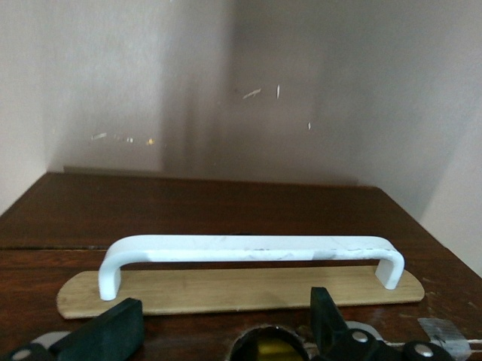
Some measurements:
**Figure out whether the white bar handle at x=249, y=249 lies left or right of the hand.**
Right.

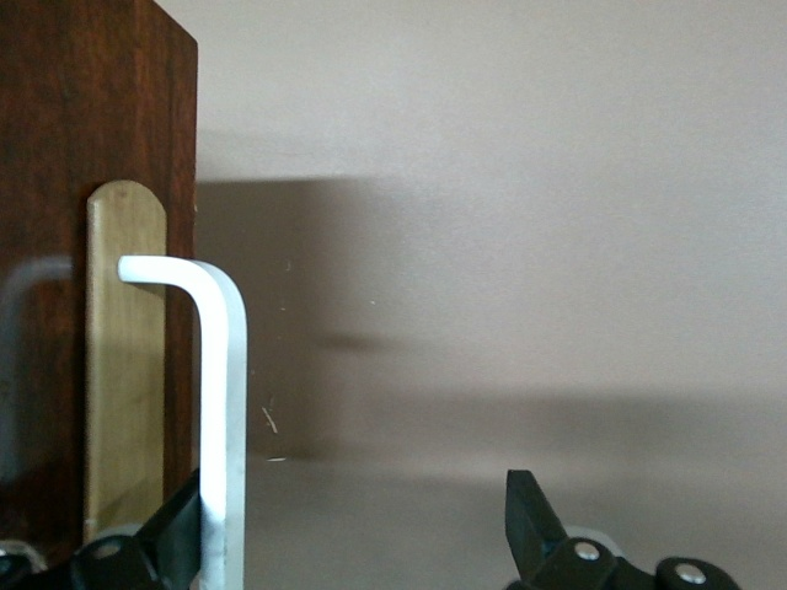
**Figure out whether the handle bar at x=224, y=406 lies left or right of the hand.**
Left.

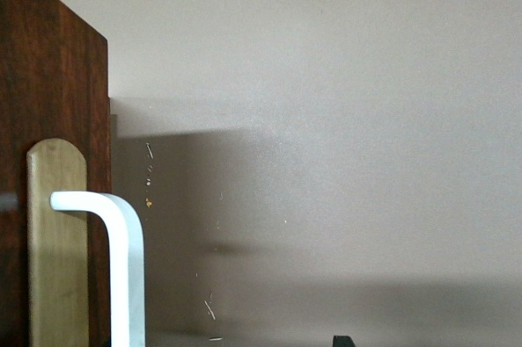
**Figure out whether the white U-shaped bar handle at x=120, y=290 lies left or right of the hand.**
Left.

